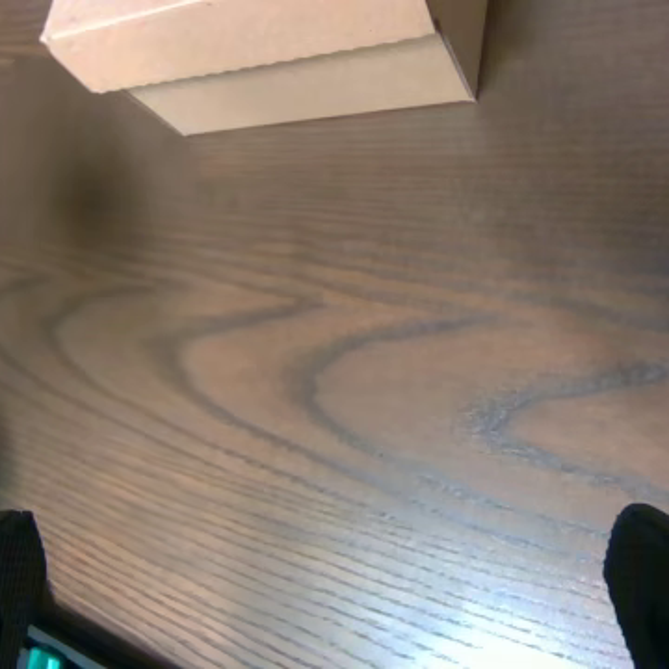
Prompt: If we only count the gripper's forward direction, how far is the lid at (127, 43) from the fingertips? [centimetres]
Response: 25 centimetres

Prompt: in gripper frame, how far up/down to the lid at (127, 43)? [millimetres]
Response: up by 78 millimetres

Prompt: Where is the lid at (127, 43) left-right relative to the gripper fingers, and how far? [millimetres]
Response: left by 93 millimetres

